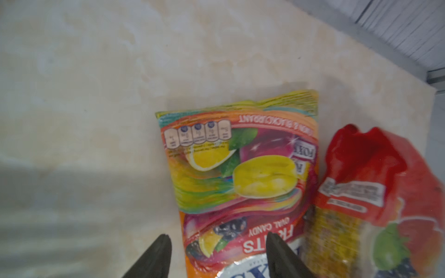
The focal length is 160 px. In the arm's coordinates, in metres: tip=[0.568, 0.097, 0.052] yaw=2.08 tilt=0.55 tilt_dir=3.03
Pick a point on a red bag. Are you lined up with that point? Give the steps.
Red bag: pixel (375, 183)
Spot straight below the gripper: (216, 230)
Gap right in the picture: about 0.103 m
Gap up in the picture: about 0.028 m
Picture right, in the arm's axes = (cos(yaw), sin(yaw)) = (cos(2.08), sin(2.08)) = (-0.487, 0.873)
Picture up, in the arm's axes = (-sin(yaw), cos(yaw)) = (-0.873, -0.487)
Move = gap right * picture right + gap up * picture up = 0.103 * (-0.487, 0.873) + 0.028 * (-0.873, -0.487) = (-0.075, 0.076) m
New position = tip + move = (0.568, 0.097) + (-0.075, 0.076) = (0.493, 0.173) m
Distance to move = sqrt((-0.075)^2 + 0.076^2) = 0.107 m
Lined up (within 0.02 m)? 0.107 >= 0.02, so no
